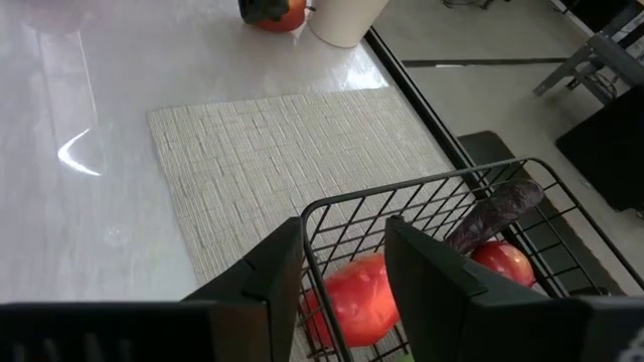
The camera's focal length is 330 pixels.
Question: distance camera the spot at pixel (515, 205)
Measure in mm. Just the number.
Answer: 304

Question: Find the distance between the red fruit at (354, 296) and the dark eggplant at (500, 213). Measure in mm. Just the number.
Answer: 167

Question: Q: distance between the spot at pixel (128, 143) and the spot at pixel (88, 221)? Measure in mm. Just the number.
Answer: 86

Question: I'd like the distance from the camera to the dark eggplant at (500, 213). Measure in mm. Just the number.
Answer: 309

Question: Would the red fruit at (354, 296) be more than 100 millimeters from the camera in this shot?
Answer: Yep.

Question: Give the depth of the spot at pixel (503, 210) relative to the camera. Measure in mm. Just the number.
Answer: 307

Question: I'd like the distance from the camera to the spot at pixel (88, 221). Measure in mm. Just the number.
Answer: 268

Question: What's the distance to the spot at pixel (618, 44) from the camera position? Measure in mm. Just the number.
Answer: 2214

